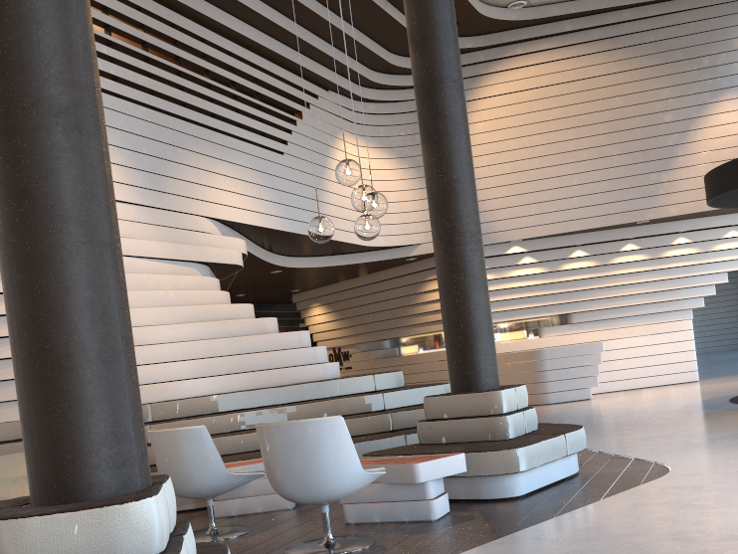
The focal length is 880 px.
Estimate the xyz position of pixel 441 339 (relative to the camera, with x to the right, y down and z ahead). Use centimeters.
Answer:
(134, 117, 1640)

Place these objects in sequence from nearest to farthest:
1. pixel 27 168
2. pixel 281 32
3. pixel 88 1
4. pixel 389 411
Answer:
pixel 27 168 → pixel 88 1 → pixel 389 411 → pixel 281 32

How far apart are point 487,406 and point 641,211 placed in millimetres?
8798

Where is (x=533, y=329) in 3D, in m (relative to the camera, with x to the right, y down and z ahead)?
(2.90, 0.94, 15.68)

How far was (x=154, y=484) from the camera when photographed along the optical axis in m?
2.73

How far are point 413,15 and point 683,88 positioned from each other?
28.5ft

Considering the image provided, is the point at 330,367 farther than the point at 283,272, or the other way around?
the point at 283,272

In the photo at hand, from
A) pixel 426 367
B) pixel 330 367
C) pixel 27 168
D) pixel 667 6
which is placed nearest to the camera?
pixel 27 168

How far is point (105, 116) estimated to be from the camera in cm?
856

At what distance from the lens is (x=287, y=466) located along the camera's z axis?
4677 mm

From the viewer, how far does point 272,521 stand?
19.6ft

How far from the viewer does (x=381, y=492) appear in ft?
18.0

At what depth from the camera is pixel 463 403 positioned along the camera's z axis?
6.43 metres

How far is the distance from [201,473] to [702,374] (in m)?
14.2

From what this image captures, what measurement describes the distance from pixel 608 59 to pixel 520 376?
16.9 ft

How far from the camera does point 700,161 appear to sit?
14136mm

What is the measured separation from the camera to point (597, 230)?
14706 millimetres

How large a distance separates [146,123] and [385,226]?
6.04 meters

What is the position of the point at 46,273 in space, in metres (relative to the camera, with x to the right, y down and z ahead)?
(-0.95, -0.01, 2.56)

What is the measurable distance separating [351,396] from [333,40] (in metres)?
6.42

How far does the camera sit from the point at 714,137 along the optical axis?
14.1 m

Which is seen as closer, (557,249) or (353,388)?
(353,388)

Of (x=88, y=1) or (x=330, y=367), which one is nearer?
(x=88, y=1)
